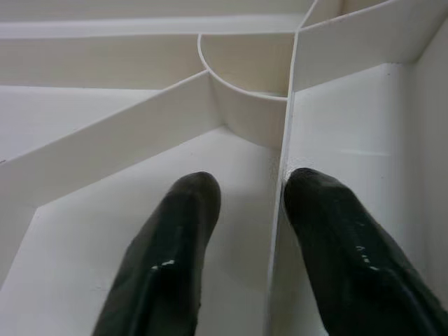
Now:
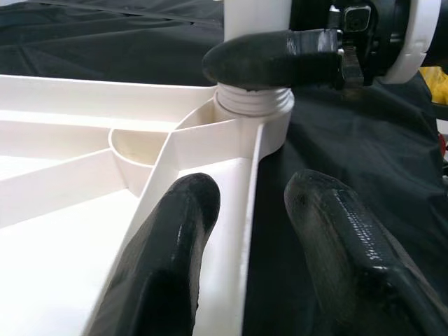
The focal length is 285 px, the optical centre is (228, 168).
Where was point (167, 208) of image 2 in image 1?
on the gripper
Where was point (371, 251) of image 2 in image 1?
on the gripper
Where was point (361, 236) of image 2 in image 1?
on the gripper
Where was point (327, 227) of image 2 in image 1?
on the gripper
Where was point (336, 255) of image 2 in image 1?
on the gripper
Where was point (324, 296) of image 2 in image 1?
on the gripper
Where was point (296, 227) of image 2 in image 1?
on the gripper
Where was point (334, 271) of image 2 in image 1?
on the gripper
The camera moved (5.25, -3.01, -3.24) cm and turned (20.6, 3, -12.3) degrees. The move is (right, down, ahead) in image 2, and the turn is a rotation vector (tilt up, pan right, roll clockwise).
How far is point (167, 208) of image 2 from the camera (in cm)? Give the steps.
In image 1: it moves with the camera, so can't triangulate
Depth ≈ 6.9 cm
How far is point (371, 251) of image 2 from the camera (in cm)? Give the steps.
In image 1: it moves with the camera, so can't triangulate
Depth ≈ 5.8 cm
